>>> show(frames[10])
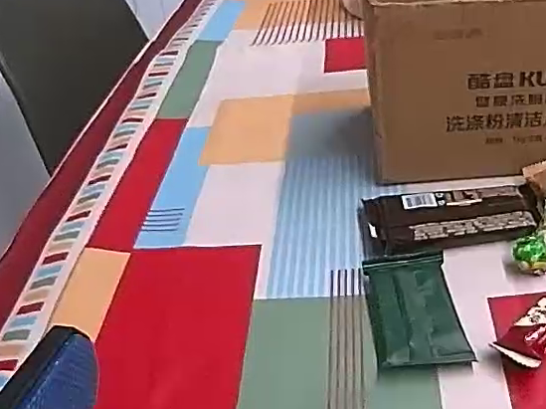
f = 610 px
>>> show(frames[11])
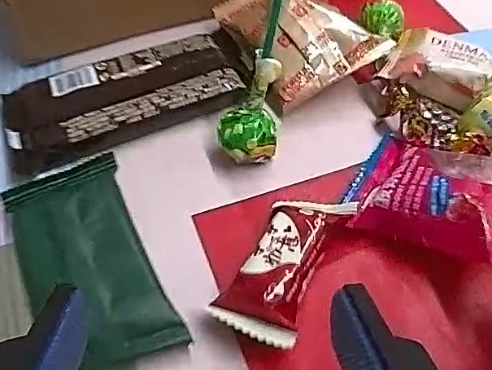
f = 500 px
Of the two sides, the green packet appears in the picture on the left.
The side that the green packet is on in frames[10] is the right.
